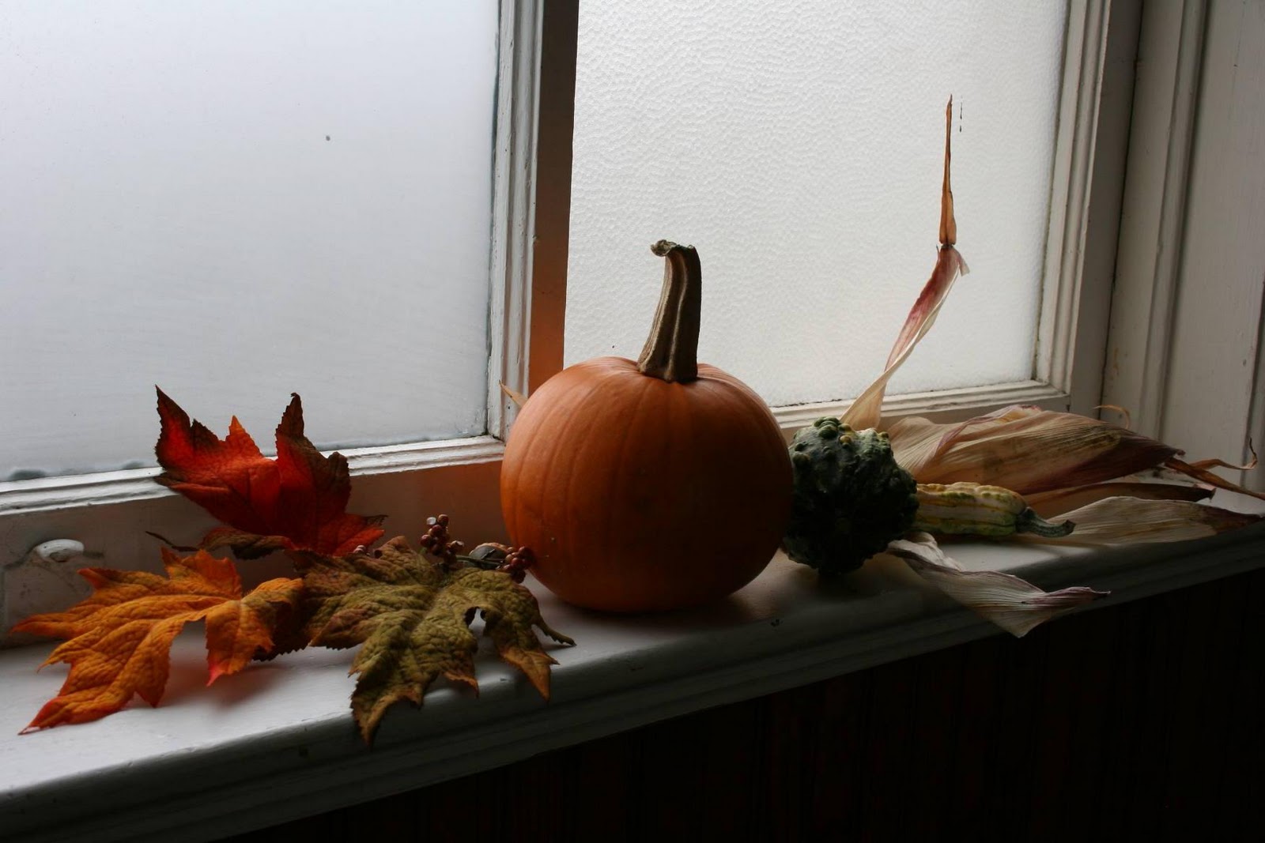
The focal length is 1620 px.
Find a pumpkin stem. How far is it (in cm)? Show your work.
Position in the image: (676, 318)
Edge pixels: (668, 381), (682, 246)
Size in pixels = sqrt((682 - 668)^2 + (381 - 246)^2) = 136 px
Actual size: about 7.3 cm
Distance from the camera = focal length * actual size / size in pixels = 1620 * 7.3 / 136 = 87.0 cm
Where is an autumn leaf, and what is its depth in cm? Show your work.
Position in the image: (149, 631)
Edge pixels: (27, 727), (300, 581)
Size in pixels = sqrt((300 - 27)^2 + (727 - 581)^2) = 310 px
Actual size: about 15.0 cm
Distance from the camera = focal length * actual size / size in pixels = 1620 * 15.0 / 310 = 78.4 cm
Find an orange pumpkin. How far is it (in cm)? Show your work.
Position in the image: (648, 472)
Edge pixels: (610, 608), (693, 249)
Size in pixels = sqrt((693 - 610)^2 + (608 - 249)^2) = 368 px
Actual size: about 19.5 cm
Distance from the camera = focal length * actual size / size in pixels = 1620 * 19.5 / 368 = 85.8 cm
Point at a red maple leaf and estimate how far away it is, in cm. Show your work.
Position in the image: (263, 486)
Edge pixels: (160, 438), (377, 539)
Size in pixels = sqrt((377 - 160)^2 + (539 - 438)^2) = 239 px
Actual size: about 12.8 cm
Distance from the camera = focal length * actual size / size in pixels = 1620 * 12.8 / 239 = 86.8 cm
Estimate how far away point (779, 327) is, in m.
1.136
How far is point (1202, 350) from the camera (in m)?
1.236
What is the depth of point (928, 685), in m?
1.055
